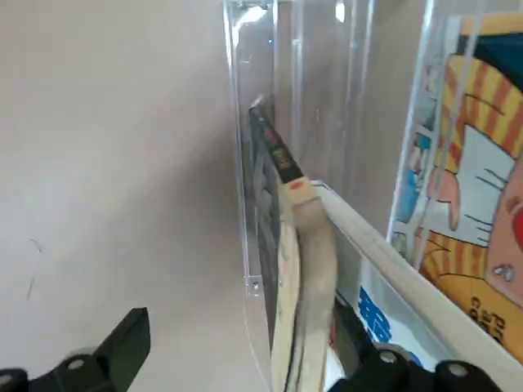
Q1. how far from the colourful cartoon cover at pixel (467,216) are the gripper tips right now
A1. The gap is 106 mm.

